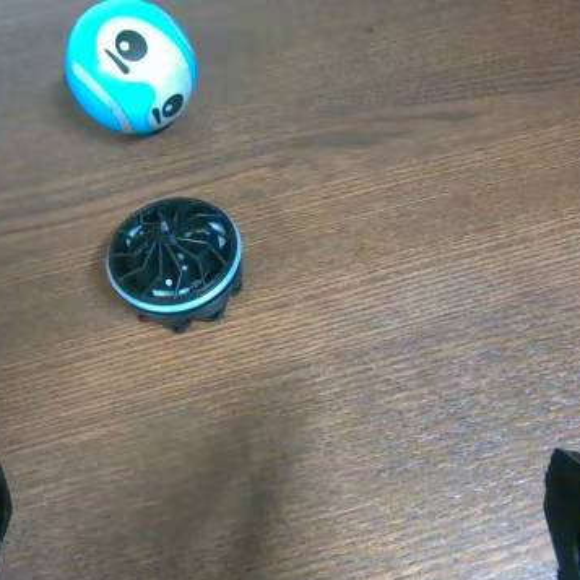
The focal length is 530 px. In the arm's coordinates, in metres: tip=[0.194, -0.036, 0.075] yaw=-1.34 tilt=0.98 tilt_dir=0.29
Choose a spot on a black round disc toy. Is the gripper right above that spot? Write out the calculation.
Black round disc toy: at (171, 260)
Where the gripper would land: (282, 540)
Gap right in the picture ≈ -0.040 m
Gap up in the picture ≈ 0.093 m
Picture right, in the arm's axes = (cos(yaw), sin(yaw)) = (cos(-1.34), sin(-1.34)) = (0.229, -0.973)
Picture up, in the arm's axes = (-sin(yaw), cos(yaw)) = (0.973, 0.229)
Move = gap right * picture right + gap up * picture up = -0.040 * (0.229, -0.973) + 0.093 * (0.973, 0.229) = (0.081, 0.060) m
Target = tip + move = (0.194, -0.036) + (0.081, 0.060) = (0.275, 0.024) m
Distance to move = sqrt(0.081^2 + 0.060^2) = 0.101 m
Lined up (within 0.02 m)? 0.101 >= 0.02, so no
